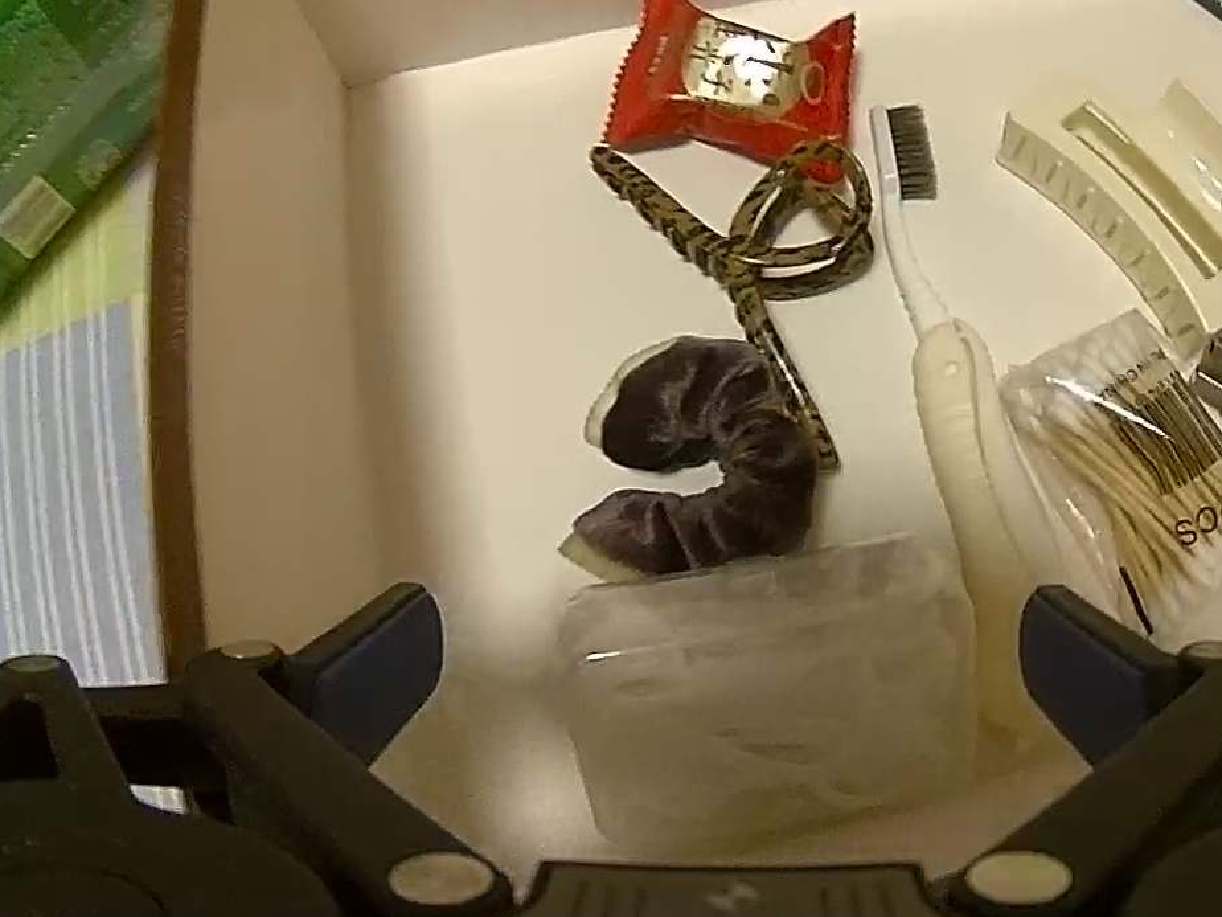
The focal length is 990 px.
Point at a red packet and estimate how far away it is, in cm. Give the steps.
Position in the image: (700, 77)
Endpoints: (622, 65), (849, 87)
Apparent size = sqrt((849 - 622)^2 + (87 - 65)^2) = 228 px
True size: about 6.3 cm
Distance = focal length * true size / apparent size = 990 * 6.3 / 228 = 27.4 cm
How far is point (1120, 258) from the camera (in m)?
0.258
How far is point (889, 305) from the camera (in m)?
0.256
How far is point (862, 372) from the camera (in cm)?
24.9
